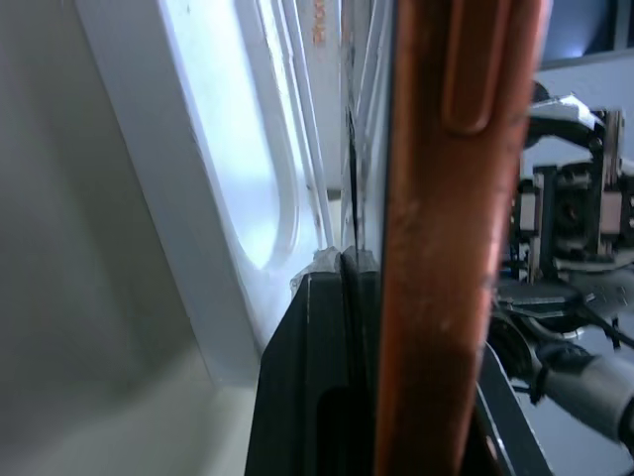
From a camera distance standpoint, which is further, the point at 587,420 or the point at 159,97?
the point at 587,420

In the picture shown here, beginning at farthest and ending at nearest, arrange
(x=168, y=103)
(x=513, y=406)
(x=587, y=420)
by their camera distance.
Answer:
(x=587, y=420) → (x=168, y=103) → (x=513, y=406)

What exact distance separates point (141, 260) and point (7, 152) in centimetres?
3.3

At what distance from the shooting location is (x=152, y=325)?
0.091 m

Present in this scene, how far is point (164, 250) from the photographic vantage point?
9.2 centimetres

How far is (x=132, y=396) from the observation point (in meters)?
0.086

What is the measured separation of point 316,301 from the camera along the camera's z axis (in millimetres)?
70

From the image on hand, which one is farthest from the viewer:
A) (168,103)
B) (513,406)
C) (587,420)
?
(587,420)

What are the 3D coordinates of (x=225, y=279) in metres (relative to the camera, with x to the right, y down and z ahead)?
(-0.023, 0.010, 0.097)

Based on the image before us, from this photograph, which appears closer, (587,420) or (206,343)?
(206,343)

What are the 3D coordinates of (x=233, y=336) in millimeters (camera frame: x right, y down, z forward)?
(-22, 25, 102)

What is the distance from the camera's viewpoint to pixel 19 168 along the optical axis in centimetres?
6.7

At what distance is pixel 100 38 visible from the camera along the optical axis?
0.077 meters

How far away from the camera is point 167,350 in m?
0.095

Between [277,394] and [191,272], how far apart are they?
46mm

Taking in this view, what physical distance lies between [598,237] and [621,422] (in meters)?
0.182

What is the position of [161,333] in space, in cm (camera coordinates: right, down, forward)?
(-3.7, 2.3, 9.3)

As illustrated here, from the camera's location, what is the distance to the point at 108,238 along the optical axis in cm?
8.2

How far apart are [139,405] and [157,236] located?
39 mm

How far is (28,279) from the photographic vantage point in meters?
0.068

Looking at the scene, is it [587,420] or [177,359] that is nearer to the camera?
[177,359]
